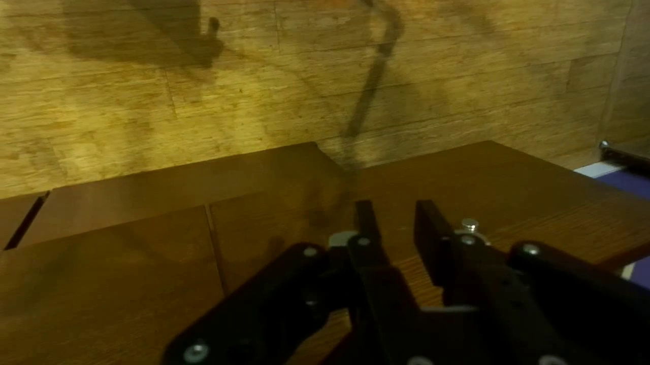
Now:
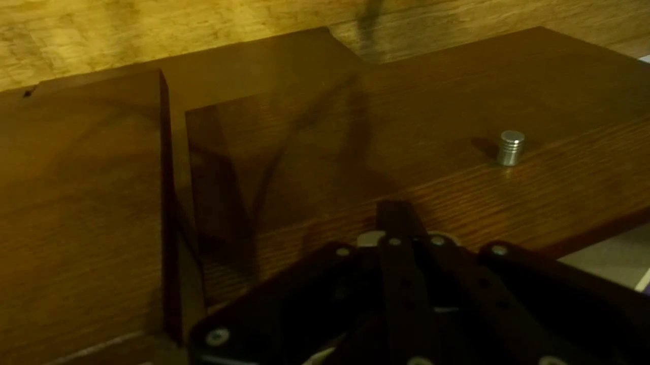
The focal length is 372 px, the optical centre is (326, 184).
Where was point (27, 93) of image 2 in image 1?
[39, 200]
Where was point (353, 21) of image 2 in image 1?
[338, 137]
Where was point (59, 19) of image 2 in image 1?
[81, 135]
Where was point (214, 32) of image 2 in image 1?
[216, 146]
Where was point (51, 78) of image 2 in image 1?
[63, 185]
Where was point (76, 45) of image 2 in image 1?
[91, 156]
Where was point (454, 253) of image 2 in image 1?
on the gripper
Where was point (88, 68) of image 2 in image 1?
[99, 176]
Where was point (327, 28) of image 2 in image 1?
[315, 143]
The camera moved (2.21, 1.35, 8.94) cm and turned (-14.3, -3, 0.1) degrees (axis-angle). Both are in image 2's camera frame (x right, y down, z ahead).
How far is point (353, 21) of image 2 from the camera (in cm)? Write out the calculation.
Same point in image 1: (338, 137)
Lens distortion: small
Corrected for the turn = (338, 137) rotated by (14.3, 3, -0.1) degrees = (359, 37)
Shift in y = 37 - 21 = 16 px
Pixels from centre = 37 - 184 = -147 px
Depth = (focal length × move down - pixels from centre × move ahead) / shift = (372 × 1.35 - (-147) × 8.94) / 16 = (502.2 - (-1314.18)) / 16 = 1816.38 / 16 = 113.5 cm
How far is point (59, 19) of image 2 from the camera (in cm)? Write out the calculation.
Same point in image 1: (81, 135)
Lens distortion: small
Corrected for the turn = (81, 135) rotated by (14.3, 3, -0.1) degrees = (93, 39)
Shift in x = 93 - 59 = 34 px
Pixels from centre = 93 - 326 = -233 px
Depth = (focal length × move right - pixels from centre × move ahead) / shift = (372 × 2.21 - (-233) × 8.94) / 34 = (822.12 - (-2083.02)) / 34 = 2905.14 / 34 = 85.4 cm
